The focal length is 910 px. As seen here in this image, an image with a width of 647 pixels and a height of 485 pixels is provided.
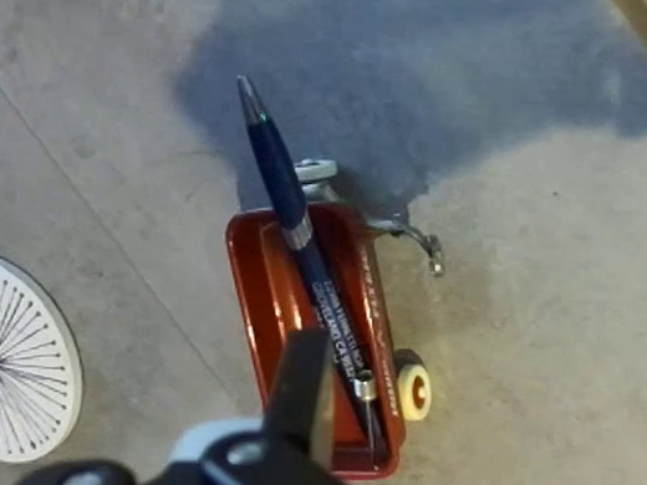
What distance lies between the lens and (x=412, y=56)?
0.321 m

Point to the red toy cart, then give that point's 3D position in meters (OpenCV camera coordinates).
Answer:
[271, 282], at (-0.018, 0.014, 0.324)

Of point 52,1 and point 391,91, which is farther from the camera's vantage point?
point 52,1

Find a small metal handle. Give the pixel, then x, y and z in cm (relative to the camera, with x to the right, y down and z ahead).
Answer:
(416, 236), at (3.2, -0.2, 30.8)

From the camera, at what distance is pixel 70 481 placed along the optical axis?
4.27 inches

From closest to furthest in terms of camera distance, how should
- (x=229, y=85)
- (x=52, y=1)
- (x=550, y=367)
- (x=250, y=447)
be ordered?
(x=250, y=447), (x=550, y=367), (x=229, y=85), (x=52, y=1)

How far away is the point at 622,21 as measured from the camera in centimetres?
28.5

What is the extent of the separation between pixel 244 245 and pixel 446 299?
0.077 meters

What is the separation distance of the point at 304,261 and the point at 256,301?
0.097 ft

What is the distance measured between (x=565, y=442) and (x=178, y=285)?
173 mm

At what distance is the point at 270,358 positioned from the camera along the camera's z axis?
33.0 cm

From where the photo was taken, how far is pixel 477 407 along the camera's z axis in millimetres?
341

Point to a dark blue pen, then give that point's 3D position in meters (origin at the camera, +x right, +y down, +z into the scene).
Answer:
[278, 170], at (-0.014, -0.023, 0.295)

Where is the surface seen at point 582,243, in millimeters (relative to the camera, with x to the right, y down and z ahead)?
(89, 0, 307)

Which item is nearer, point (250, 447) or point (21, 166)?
point (250, 447)

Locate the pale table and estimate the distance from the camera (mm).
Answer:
[600, 300], 309 mm

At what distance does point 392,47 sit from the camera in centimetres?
32.4

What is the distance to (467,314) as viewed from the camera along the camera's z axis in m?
0.334

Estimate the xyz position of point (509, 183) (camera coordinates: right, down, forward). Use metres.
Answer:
(0.065, -0.021, 0.315)

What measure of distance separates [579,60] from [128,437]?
0.266 m

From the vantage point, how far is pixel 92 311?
42.2 cm
